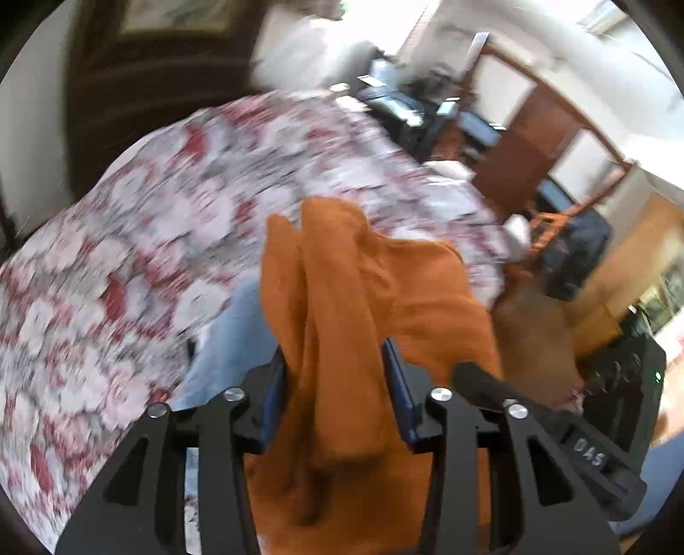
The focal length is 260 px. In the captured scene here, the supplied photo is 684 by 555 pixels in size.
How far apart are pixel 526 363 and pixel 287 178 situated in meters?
1.515

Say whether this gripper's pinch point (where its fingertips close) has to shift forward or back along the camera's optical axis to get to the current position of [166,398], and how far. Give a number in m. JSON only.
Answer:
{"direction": "forward", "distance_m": 0.148}

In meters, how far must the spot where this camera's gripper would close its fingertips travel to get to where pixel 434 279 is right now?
0.085

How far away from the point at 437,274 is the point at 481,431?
12.6 centimetres

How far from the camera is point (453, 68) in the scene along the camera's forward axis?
213.7 centimetres

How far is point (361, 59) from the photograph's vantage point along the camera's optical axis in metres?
1.325

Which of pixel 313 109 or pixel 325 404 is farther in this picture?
pixel 313 109

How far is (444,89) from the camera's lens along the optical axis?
93.11 inches

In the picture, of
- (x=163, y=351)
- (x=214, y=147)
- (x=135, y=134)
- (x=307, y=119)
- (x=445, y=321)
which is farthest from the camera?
(x=135, y=134)

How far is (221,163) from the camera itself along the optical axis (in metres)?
0.354

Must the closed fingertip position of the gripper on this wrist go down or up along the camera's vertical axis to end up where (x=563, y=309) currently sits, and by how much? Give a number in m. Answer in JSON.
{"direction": "down", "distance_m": 0.219}

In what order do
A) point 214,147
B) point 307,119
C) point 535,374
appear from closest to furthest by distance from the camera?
point 214,147
point 307,119
point 535,374

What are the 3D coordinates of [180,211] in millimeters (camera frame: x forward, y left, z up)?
(353, 250, 109)

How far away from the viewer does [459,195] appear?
14.58 inches

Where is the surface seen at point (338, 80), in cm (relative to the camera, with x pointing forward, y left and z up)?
(143.7, -0.2, 139.5)

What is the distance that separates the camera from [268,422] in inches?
2.82

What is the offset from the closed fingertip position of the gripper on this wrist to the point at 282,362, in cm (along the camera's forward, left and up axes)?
(-3.1, 2.2, 0.2)

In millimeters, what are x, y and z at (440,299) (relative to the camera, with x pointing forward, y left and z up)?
(160, -66, -12)

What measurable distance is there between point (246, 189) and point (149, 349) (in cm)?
28.5

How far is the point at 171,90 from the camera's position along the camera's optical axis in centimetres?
45.7

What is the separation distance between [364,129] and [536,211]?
123.6 centimetres

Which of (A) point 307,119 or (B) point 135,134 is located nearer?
(A) point 307,119

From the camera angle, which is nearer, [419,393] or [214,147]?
[419,393]

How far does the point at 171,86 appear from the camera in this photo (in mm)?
445

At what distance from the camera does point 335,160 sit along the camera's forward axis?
0.397 meters

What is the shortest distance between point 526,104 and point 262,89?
32.05 inches

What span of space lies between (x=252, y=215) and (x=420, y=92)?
2948 millimetres
